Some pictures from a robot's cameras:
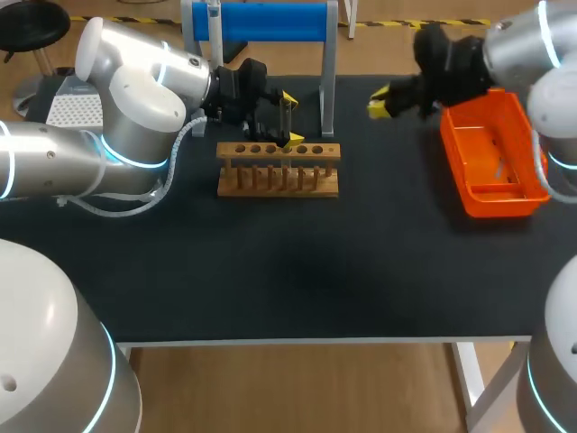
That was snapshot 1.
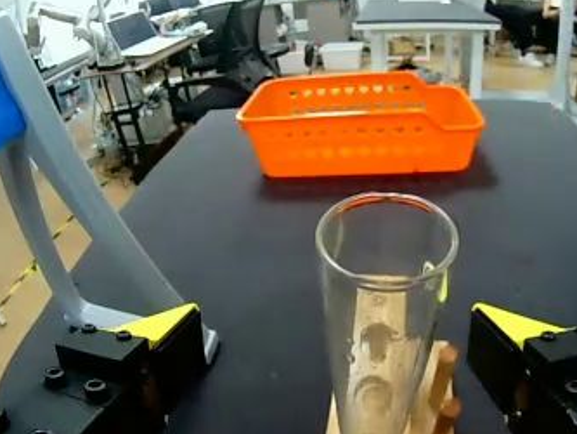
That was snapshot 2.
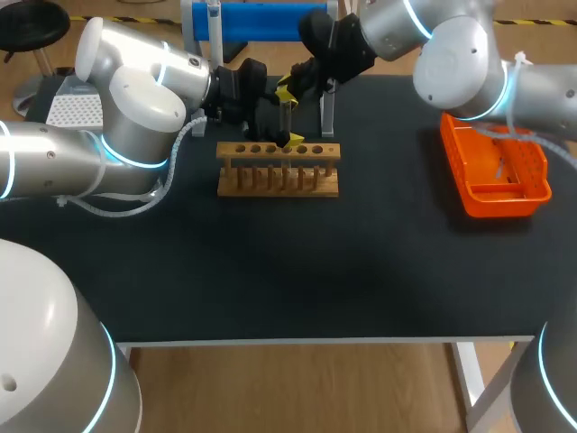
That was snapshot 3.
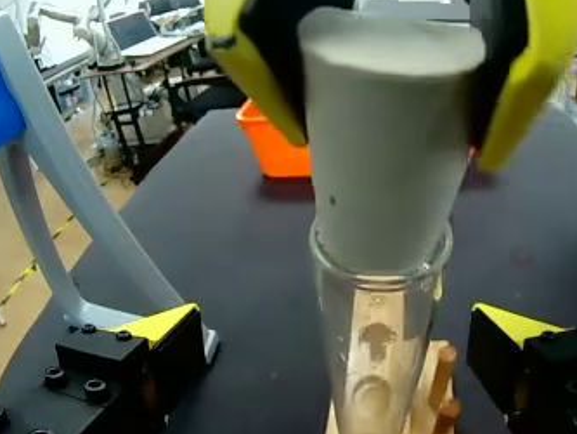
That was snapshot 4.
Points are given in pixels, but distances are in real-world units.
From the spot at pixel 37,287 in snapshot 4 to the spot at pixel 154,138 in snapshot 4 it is 51.8 inches.
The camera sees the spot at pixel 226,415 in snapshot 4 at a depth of 9.1 inches.
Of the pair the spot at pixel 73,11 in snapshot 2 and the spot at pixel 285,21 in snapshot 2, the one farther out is the spot at pixel 285,21 in snapshot 2.
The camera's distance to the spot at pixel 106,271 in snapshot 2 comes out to 14.6 inches.
